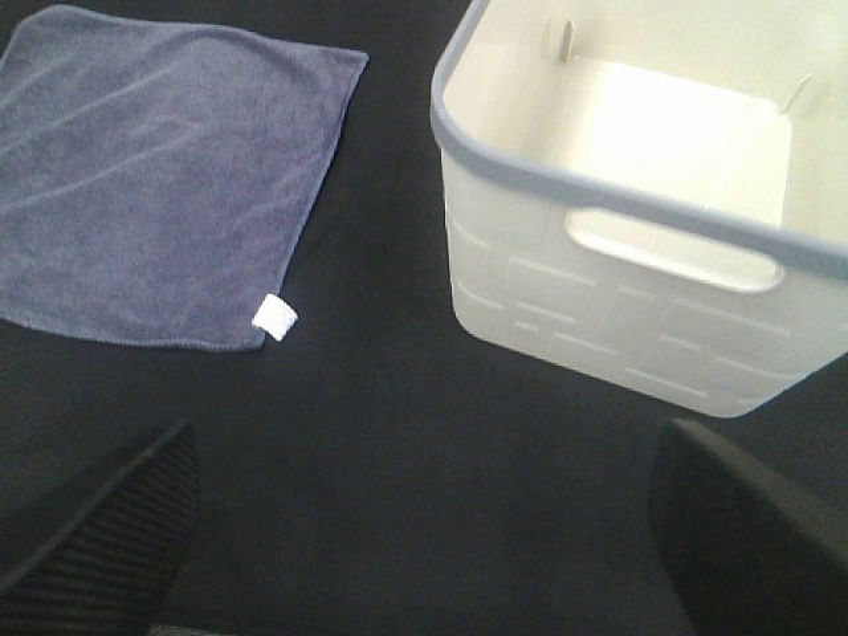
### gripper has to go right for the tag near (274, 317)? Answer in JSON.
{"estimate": false}

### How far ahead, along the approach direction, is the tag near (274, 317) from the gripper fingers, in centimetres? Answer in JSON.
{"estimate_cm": 33.2}

